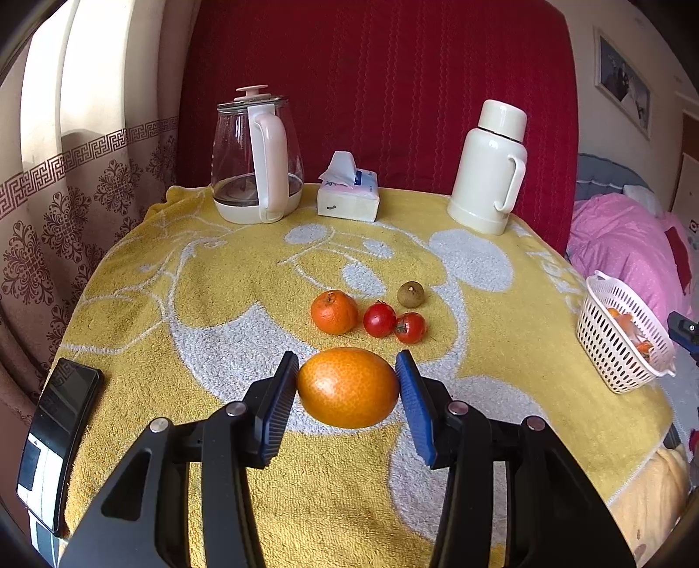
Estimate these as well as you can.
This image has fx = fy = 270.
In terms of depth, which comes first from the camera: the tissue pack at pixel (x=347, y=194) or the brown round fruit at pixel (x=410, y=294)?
The brown round fruit is in front.

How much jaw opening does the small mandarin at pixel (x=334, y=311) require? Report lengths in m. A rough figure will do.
Probably around 0.04 meters.

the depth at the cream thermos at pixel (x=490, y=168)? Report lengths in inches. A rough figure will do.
I'd say 15 inches.

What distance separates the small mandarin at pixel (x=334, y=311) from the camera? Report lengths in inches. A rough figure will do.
I'd estimate 8 inches.

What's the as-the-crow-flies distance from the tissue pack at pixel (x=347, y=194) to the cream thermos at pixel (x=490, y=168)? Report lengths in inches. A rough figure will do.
That's roughly 10 inches.

